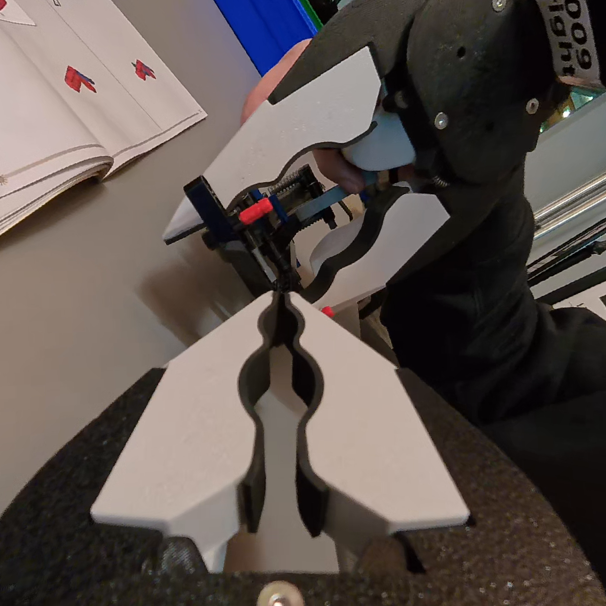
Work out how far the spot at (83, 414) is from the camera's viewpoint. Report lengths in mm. 127 mm
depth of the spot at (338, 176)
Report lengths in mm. 216 mm
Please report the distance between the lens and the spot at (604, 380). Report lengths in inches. 12.8 in
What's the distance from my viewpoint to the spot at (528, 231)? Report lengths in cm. 28.7 cm
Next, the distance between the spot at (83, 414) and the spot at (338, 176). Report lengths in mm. 165 mm
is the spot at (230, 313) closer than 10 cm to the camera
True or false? False
